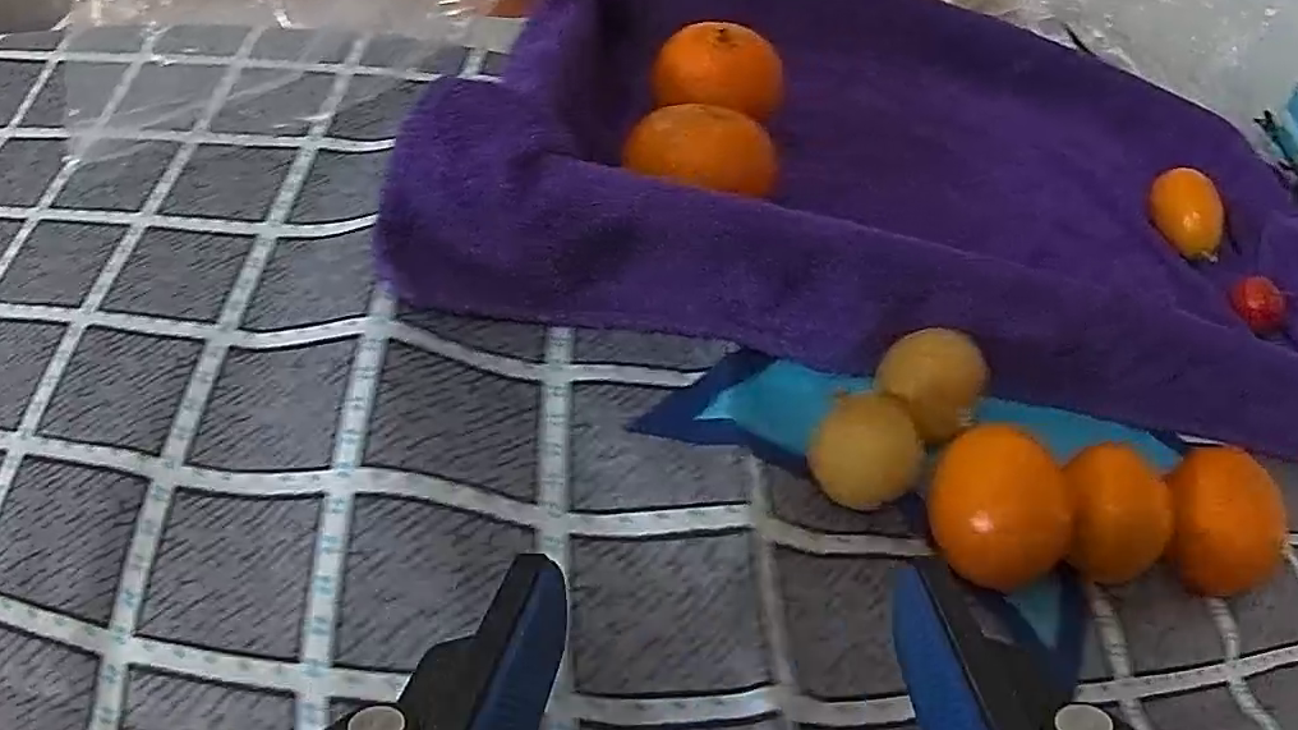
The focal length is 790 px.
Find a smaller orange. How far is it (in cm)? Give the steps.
Location: (704, 145)
Opposite edges: (632, 131), (777, 160)
Span in pixels = √((777 − 632)² + (160 − 131)²) = 148 px
True span ≈ 3.9 cm
Distance = focal length × true span / span in pixels = 790 × 3.9 / 148 = 20.8 cm
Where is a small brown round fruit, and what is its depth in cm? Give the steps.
Location: (868, 445)
Opposite edges: (840, 397), (886, 503)
Span in pixels = √((886 − 840)² + (503 − 397)²) = 116 px
True span ≈ 2.4 cm
Distance = focal length × true span / span in pixels = 790 × 2.4 / 116 = 16.3 cm
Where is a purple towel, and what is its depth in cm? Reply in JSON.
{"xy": [967, 174], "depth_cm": 27.6}
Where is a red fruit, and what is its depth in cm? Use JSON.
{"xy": [1265, 307], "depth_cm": 25.5}
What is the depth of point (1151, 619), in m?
0.166
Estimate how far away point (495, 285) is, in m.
0.173
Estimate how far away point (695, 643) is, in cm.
13.7
